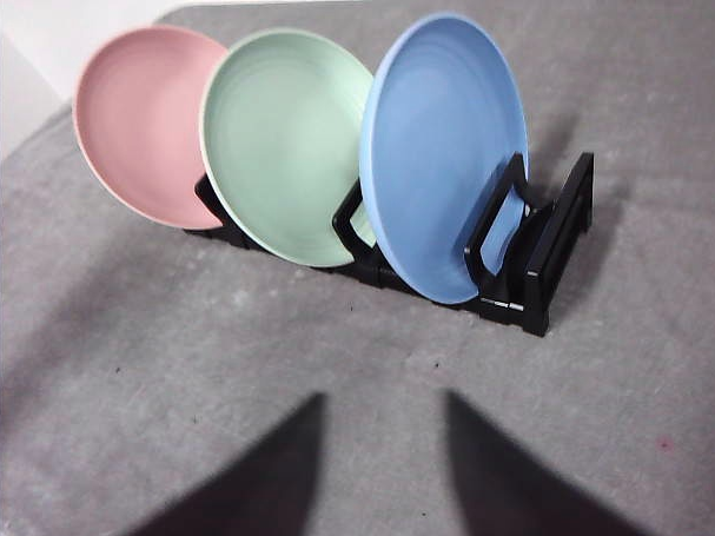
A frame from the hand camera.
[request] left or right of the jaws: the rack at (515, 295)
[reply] Right for the rack at (515, 295).
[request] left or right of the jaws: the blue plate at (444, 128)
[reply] Right for the blue plate at (444, 128).
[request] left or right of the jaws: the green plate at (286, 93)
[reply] Left for the green plate at (286, 93).
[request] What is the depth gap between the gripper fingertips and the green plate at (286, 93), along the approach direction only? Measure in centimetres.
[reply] I'd say 38.7 centimetres.
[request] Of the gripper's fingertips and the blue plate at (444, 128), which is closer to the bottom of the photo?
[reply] The gripper's fingertips are closer to the bottom edge than the blue plate at (444, 128).
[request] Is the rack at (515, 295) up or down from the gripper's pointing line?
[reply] In the gripper's frame, the vertical direction toward the rack at (515, 295) is down.
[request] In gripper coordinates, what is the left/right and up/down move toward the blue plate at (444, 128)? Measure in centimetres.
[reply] To center the blue plate at (444, 128) on the tool axis, the gripper moves 4.6 centimetres to the right and 3.5 centimetres up.
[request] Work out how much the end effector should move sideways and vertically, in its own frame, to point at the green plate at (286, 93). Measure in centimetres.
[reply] The gripper should go 8.3 centimetres to the left and 5.7 centimetres up.
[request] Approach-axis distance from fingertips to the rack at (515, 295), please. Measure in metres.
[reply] 0.260 metres more.
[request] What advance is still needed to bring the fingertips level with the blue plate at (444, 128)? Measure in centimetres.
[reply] Something like 30.2 centimetres.
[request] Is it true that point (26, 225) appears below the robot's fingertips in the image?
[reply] No.
